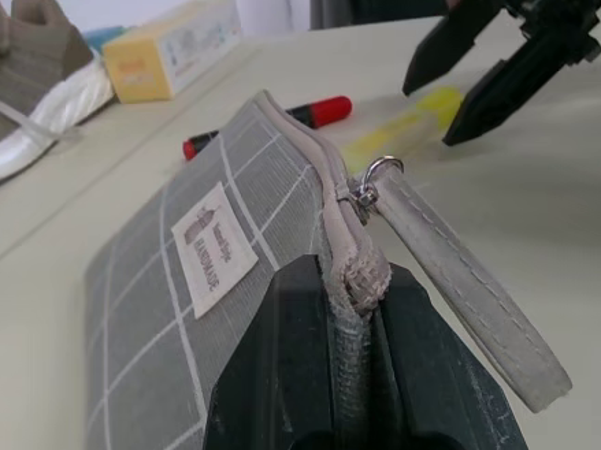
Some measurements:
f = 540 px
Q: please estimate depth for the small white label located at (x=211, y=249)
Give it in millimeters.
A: 167 millimetres
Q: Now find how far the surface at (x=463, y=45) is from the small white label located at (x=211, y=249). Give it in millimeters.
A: 220 millimetres
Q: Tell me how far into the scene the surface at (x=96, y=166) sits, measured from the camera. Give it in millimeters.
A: 397 millimetres
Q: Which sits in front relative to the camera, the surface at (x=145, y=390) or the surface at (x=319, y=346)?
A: the surface at (x=319, y=346)
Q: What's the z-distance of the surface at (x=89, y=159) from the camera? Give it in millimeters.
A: 414 millimetres
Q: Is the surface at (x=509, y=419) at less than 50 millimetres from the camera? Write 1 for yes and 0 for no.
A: 0
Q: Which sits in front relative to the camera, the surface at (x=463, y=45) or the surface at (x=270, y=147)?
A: the surface at (x=270, y=147)
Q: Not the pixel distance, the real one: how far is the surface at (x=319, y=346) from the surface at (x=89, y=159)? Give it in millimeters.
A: 390 millimetres
